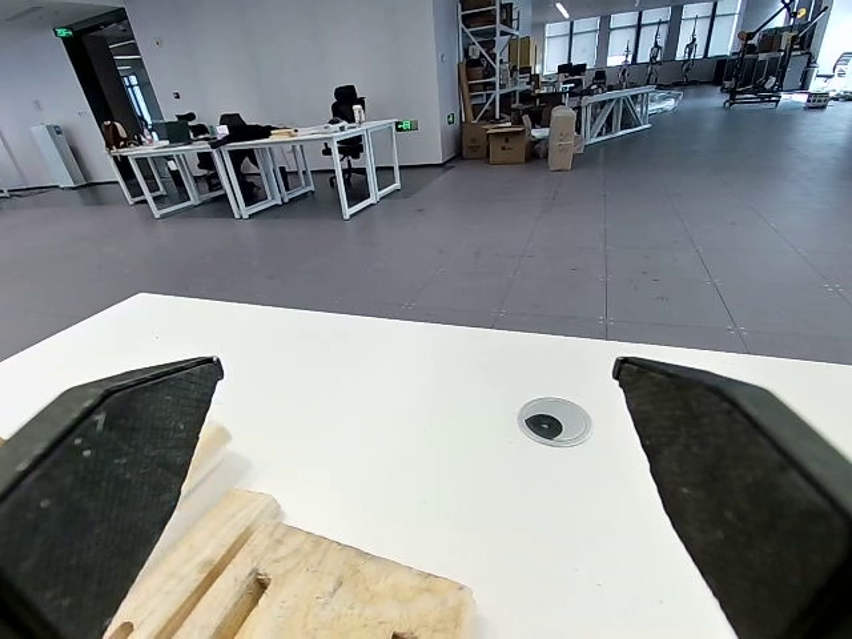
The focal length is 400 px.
distance camera the small round grey port
(Unit: m)
0.340 m

What's the actual width across the small round grey port in m?
0.056 m

